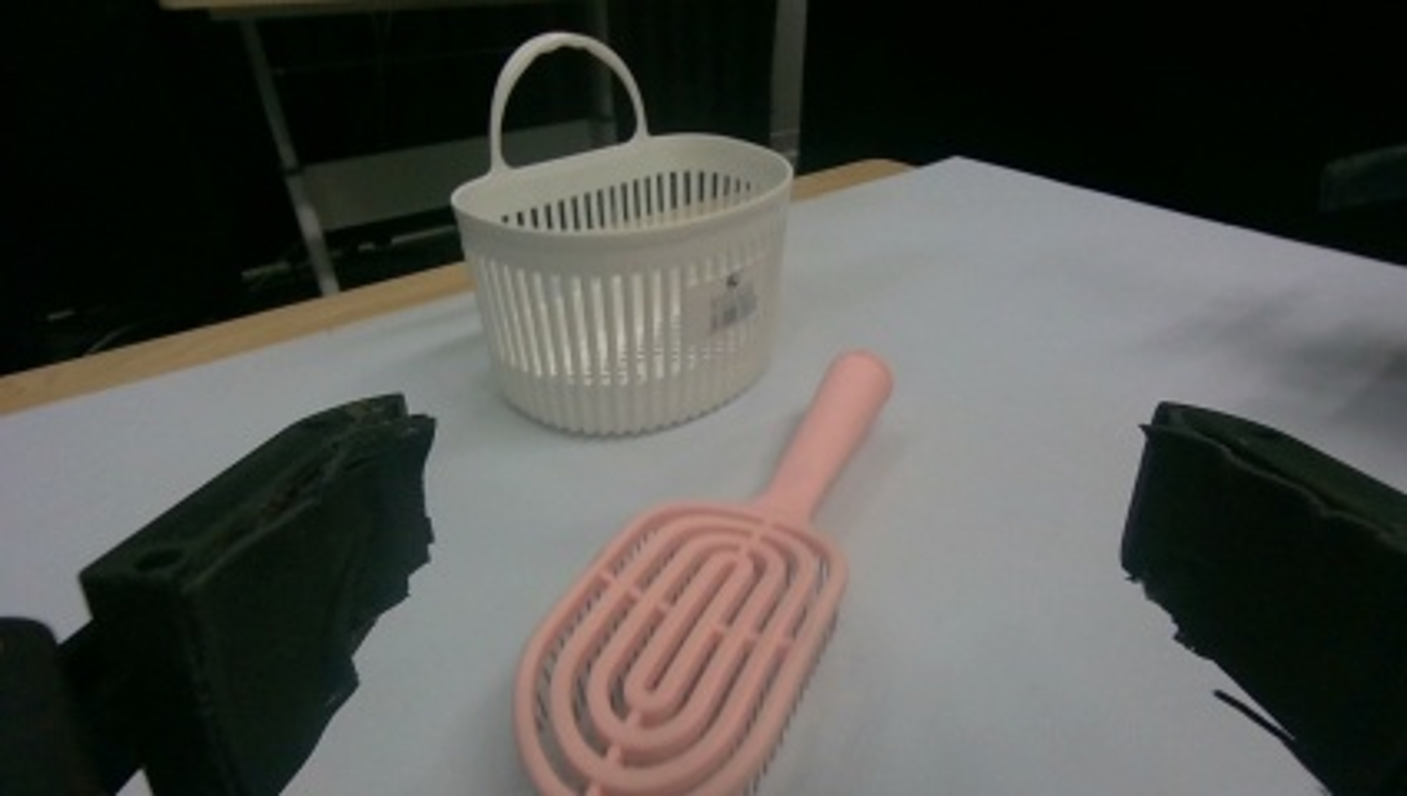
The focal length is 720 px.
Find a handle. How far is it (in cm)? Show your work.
Pixel: (851, 393)
Edge pixels: (803, 422), (852, 449)
Span in the image = √((852 − 803)² + (449 − 422)²) = 56 px
Actual span ≈ 2.3 cm
Distance = focal length × actual span ÷ span in the image = 720 × 2.3 ÷ 56 = 29.6 cm
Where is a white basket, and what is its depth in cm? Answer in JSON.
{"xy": [622, 237], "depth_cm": 27.2}
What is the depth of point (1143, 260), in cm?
50.3
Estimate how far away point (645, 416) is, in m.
0.327
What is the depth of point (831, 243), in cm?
53.3
